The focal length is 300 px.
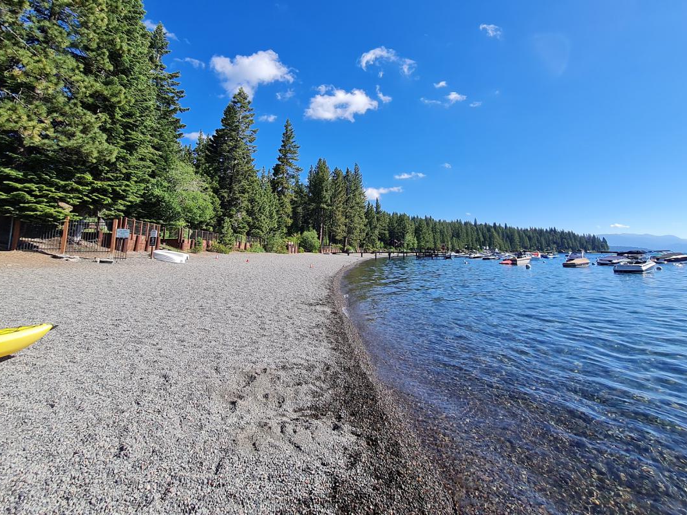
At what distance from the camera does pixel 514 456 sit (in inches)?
150

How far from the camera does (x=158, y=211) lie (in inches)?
1121

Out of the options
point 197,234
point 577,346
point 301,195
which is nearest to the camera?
point 577,346

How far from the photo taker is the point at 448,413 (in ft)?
16.0

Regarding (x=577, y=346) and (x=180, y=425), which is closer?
(x=180, y=425)

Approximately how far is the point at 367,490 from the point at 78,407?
3.88 m

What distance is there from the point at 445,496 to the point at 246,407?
111 inches

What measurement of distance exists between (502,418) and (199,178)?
33470mm

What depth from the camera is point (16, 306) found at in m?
8.35

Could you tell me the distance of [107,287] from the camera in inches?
454

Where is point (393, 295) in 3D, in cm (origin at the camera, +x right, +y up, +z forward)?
(297, -220, 1692)

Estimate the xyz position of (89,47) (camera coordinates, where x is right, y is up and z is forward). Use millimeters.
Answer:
(-14269, 11849, 17695)

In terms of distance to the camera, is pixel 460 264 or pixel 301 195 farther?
pixel 301 195

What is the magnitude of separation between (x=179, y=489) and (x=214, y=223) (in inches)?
1527

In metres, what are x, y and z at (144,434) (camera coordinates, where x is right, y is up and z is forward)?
(-2.30, -2.07, 3.62)

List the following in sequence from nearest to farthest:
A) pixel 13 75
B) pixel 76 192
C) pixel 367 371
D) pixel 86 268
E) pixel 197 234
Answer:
pixel 367 371, pixel 13 75, pixel 86 268, pixel 76 192, pixel 197 234

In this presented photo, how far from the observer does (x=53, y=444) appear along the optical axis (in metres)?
3.36

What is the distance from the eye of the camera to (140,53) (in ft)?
77.3

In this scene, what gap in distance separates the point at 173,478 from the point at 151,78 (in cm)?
3531

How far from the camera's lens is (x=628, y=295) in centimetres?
1803

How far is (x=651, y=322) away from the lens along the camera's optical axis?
36.8 ft

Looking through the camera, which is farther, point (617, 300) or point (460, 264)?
point (460, 264)

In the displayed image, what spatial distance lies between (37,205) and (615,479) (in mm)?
23609
